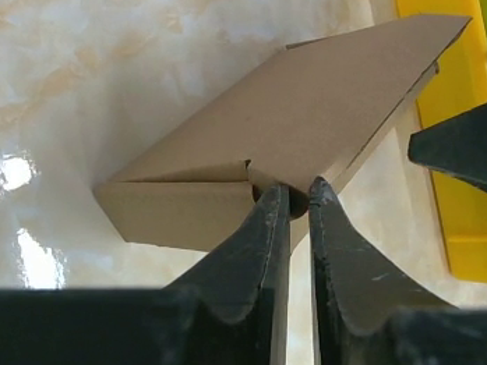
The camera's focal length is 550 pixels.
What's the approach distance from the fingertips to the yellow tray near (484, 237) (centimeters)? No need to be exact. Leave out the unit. 11
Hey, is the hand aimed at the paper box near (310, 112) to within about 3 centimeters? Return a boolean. true
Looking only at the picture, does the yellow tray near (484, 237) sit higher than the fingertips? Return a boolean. false
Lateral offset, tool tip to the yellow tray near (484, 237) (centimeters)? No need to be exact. right by 13
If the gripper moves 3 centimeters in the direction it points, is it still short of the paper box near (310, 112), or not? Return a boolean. true
